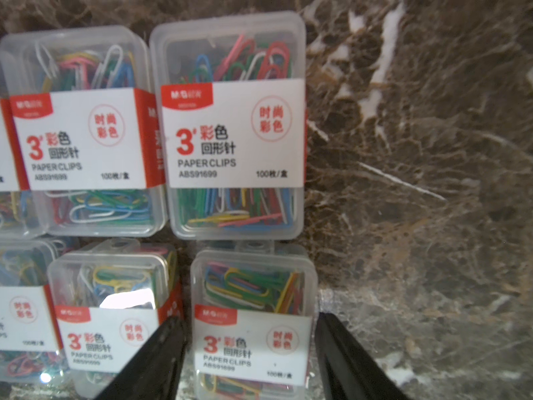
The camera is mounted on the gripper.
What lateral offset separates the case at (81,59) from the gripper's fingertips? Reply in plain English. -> Seen from the wrist camera, the case at (81,59) is offset from the fingertips by 5.9 cm left.
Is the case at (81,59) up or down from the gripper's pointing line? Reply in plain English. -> In the gripper's own frame, the vertical direction toward the case at (81,59) is up.
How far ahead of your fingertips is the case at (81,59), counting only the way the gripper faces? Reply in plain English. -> The remaining forward travel before the fingers are even with the case at (81,59) is 2.6 cm.
